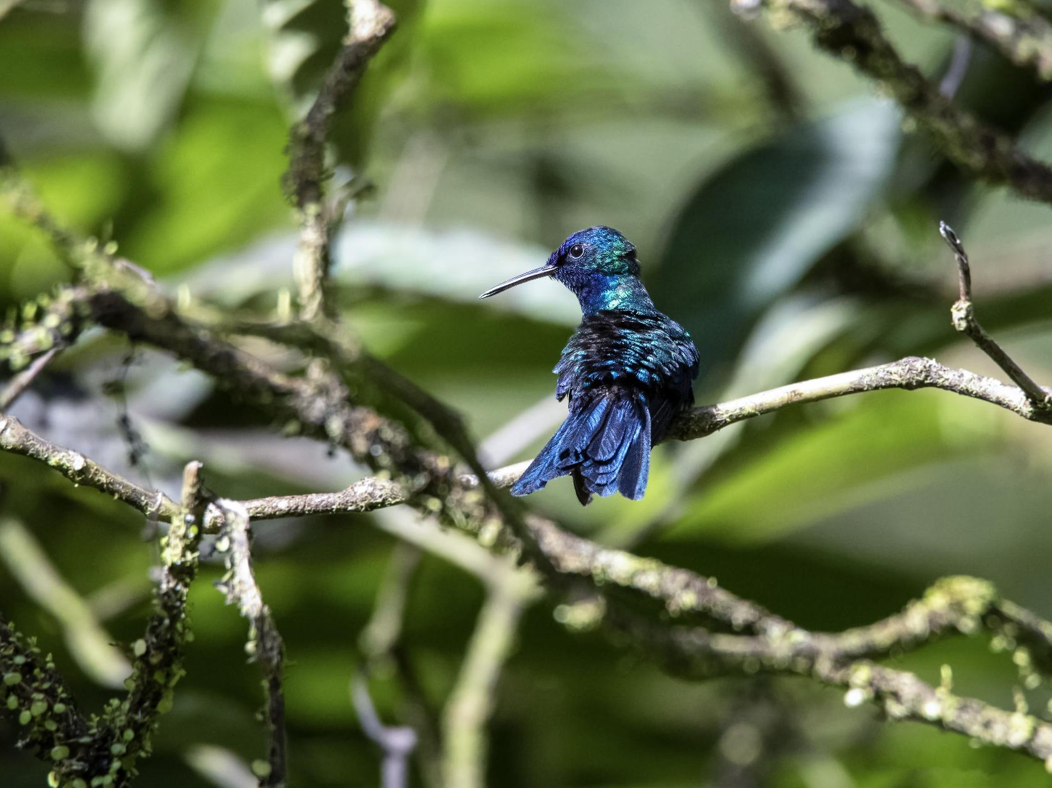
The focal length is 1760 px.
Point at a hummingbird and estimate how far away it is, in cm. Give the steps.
Position in the image: (610, 371)
Endpoints: (610, 227), (610, 494)
Span in pixels = 494 - 227 = 267 px
Real span ≈ 7.2 cm
Distance from the camera = focal length · real span / span in pixels = 1760 · 7.2 / 267 = 47.5 cm
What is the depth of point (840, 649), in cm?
60.6
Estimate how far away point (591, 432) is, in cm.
45.1
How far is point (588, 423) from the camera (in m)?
0.46
